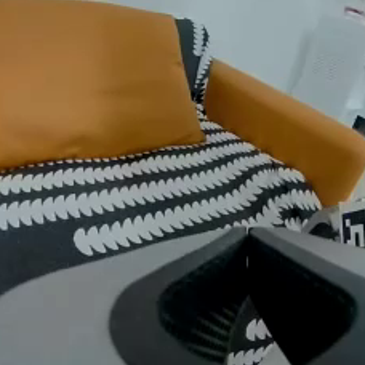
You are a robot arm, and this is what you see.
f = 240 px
Where along the depth axis is the point at (224, 194), counting from the camera (cm)? Reply in plain English.

48.0 centimeters.

Guess how far the blanket seen at (55, 202) is from the lens. Measure in cm. Reply in plain English.

The camera is 39.5 centimeters from the blanket seen at (55, 202).

How far is the point at (178, 220) from where the picture was taken (cm)? Reply in plain English.

It's roughly 42.2 centimeters from the lens.

